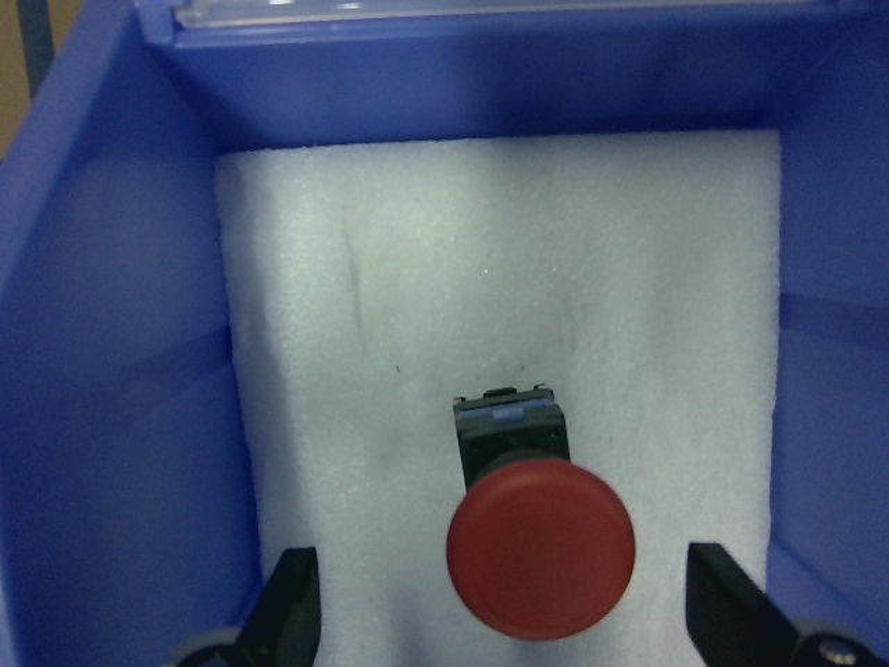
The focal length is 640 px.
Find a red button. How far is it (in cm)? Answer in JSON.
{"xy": [542, 545], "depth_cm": 12.7}
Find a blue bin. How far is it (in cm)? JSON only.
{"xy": [131, 545], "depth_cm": 13.3}
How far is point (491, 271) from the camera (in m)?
0.199
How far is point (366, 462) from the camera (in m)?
0.204
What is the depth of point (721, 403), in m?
0.208
